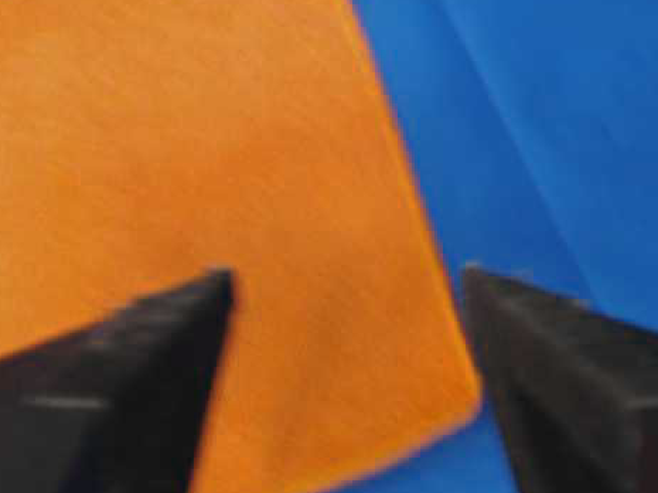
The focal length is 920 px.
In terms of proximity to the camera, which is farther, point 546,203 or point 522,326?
point 546,203

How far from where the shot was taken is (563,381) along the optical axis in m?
0.10

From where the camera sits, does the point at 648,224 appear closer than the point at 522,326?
No

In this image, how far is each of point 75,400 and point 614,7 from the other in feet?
1.20

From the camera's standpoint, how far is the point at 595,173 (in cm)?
36.1

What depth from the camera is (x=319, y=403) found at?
1.013ft

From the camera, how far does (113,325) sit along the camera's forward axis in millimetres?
117

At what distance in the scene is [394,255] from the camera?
12.97 inches

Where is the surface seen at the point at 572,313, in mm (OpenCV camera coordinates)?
(31, 9, 119)

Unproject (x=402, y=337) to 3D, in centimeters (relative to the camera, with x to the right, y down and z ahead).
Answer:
(2.5, 3.1, 31.7)

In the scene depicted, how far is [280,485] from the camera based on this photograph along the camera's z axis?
0.984 ft

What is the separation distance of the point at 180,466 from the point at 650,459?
6.7 cm

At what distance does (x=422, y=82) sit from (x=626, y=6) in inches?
3.99

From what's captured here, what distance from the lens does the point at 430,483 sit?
1.002 ft

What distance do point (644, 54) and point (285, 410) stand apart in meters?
0.22

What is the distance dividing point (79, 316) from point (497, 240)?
15.3 centimetres

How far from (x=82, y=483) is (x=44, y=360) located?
0.02 m

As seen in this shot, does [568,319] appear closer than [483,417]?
Yes

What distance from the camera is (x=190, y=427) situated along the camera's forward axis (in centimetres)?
13.0

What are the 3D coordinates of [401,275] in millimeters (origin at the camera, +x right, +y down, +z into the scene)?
(26, 10, 326)

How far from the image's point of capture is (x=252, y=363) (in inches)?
12.32
